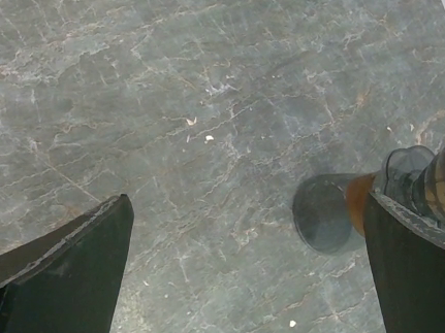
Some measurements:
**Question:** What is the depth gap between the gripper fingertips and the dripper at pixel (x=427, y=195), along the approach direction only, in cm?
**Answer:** 11.3 cm

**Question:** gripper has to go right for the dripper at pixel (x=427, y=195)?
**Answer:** Yes

